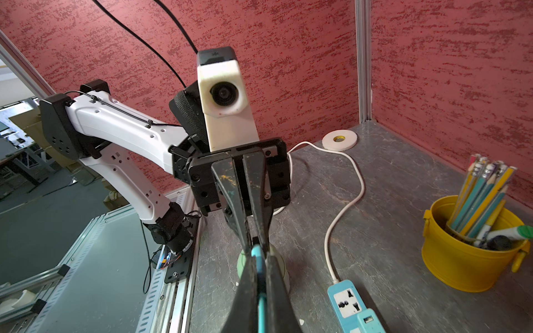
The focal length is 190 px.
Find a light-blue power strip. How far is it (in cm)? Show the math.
Position in the image: (347, 305)
Edge pixels: (338, 319), (365, 305)
Apparent span = sqrt((365 - 338)^2 + (319 - 305)^2) = 30 px
Actual span ≈ 4.9 cm
Depth = focal length * actual span / apparent span = 190 * 4.9 / 30 = 31.0 cm
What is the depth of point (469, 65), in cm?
38.7
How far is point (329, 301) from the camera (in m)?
0.353
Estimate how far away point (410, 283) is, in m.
0.333
